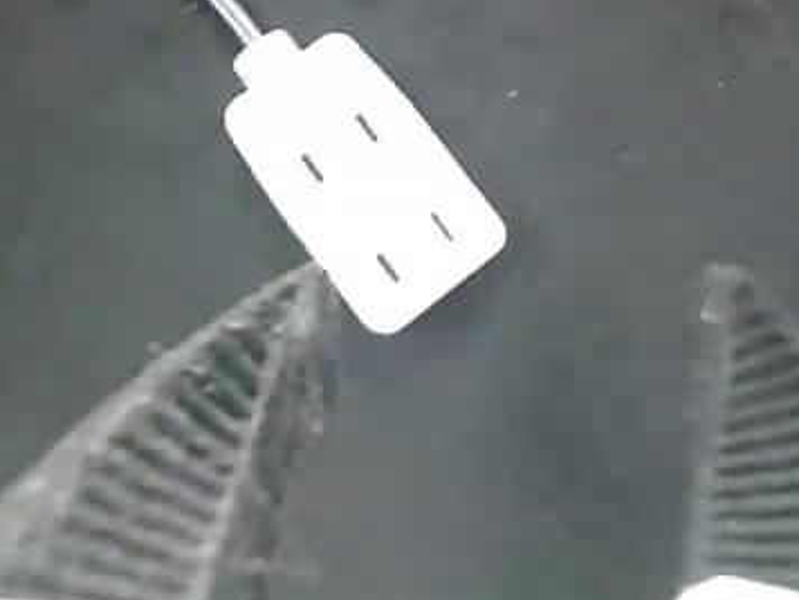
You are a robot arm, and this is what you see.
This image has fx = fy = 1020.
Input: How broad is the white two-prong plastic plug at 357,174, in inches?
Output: Around 1.2in, I'd say.
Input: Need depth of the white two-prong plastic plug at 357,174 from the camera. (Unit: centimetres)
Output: It's roughly 18.6cm from the lens.
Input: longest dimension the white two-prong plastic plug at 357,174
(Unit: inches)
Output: I make the white two-prong plastic plug at 357,174 about 2.3in.
